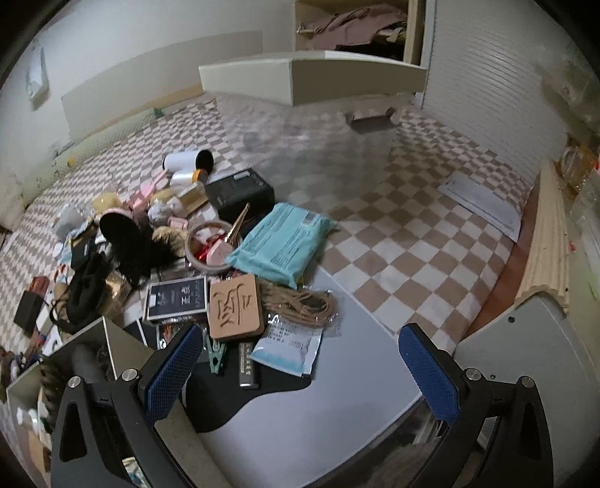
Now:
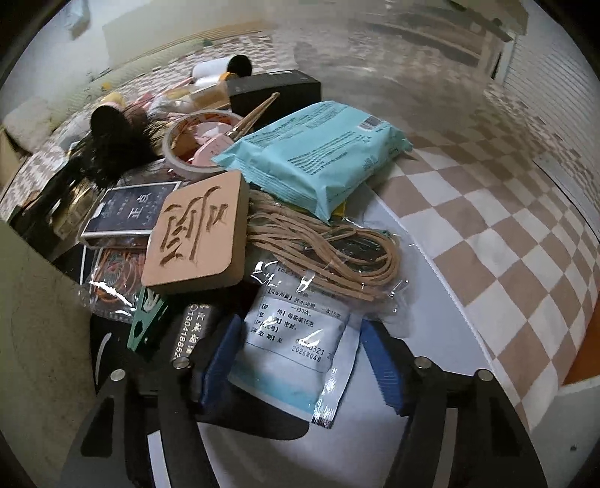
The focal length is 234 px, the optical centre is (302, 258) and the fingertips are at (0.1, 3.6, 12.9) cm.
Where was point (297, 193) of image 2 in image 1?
[278, 277]
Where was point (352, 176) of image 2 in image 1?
[303, 262]
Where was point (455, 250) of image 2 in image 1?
[365, 285]
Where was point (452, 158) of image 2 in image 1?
[365, 220]
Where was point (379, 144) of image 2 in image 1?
[315, 235]
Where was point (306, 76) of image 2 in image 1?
[261, 180]
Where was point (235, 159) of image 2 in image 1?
[237, 260]
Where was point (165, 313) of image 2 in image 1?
[226, 349]
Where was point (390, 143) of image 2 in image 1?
[322, 230]
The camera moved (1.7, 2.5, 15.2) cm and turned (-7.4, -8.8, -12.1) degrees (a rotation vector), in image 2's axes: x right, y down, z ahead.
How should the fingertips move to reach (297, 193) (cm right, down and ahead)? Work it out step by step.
In image 1: (278, 277)
Lens distortion: small
Without the rotation = (278, 277) rotated by (7.4, 8.8, 12.1) degrees = (314, 245)
Shift in y = 245 - 193 = 52 px
Pixels from centre = 245 - 258 = -13 px
Depth = (focal length * move down - pixels from centre * move ahead) / shift = (234 * 2.5 - (-13) * 15.2) / 52 = (585 - (-197.6)) / 52 = 782.6 / 52 = 15.1 cm
Right of the camera = (x - centre x) * depth / focal length = (297 - 302) * 15.1 / 234 = -0.3 cm
Down from the camera = (y - centre y) * depth / focal length = (193 - 258) * 15.1 / 234 = -4.2 cm
From the fingertips = (right, down, depth) - fingertips = (-0.3, -4.2, 15.1) - (0.1, 3.6, 12.9) = (-0.4, -7.8, 2.2) cm
Between the fingers? no
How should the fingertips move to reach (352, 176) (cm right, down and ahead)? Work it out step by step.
In image 1: (303, 262)
Lens distortion: too large to triangulate
Estimated depth ~ 14.6 cm
Right of the camera ~ 3.3 cm
Down from the camera ~ -5.4 cm
From the fingertips = (right, down, depth) - fingertips = (3.3, -5.4, 14.6) - (0.1, 3.6, 12.9) = (3.2, -9.0, 1.7) cm
Between the fingers? no
